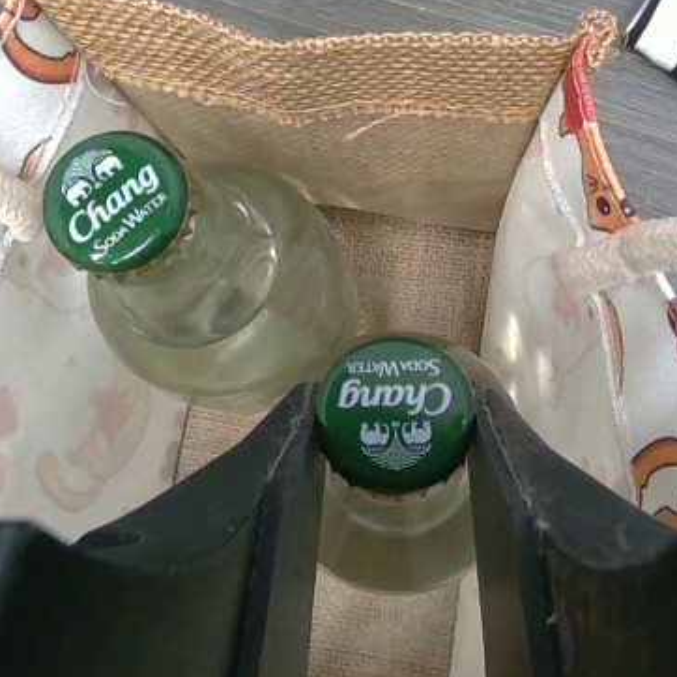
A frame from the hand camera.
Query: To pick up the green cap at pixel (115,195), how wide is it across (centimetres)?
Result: 2.5
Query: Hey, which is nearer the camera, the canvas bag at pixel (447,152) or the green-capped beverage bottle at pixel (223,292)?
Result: green-capped beverage bottle
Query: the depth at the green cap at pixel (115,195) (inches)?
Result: 5.0
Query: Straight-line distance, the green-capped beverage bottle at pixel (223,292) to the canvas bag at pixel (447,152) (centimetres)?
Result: 7.2
